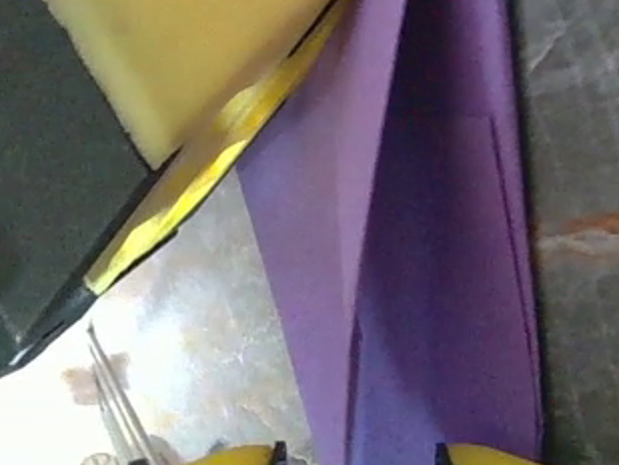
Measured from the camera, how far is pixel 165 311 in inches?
12.20

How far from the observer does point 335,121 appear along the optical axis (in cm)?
11.8

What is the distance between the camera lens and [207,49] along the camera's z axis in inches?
3.60

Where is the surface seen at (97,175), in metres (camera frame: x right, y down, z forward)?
(-0.025, -0.007, 0.094)

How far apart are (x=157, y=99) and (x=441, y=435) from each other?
0.197 feet

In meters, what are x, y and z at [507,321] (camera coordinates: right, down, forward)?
(0.023, 0.010, 0.090)

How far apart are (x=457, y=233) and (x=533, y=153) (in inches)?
0.69

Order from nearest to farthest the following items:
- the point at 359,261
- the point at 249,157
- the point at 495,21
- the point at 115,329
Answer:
the point at 495,21
the point at 359,261
the point at 249,157
the point at 115,329

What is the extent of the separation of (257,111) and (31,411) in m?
0.621

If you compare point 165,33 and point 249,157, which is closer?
point 165,33

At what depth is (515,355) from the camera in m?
0.091

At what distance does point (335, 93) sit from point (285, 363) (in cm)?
8.1

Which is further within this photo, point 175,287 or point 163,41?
point 175,287

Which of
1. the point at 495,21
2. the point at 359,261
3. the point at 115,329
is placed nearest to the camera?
the point at 495,21

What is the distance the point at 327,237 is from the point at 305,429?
6.2 centimetres

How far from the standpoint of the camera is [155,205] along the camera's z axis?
0.351 feet

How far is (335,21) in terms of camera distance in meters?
0.108

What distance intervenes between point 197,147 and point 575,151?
47 millimetres

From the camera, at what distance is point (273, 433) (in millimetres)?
203

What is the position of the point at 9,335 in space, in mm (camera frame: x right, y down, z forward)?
(-39, 13, 105)

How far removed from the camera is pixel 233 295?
21.0 centimetres

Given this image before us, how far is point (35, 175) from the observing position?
9.6 cm

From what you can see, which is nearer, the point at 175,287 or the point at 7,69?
the point at 7,69
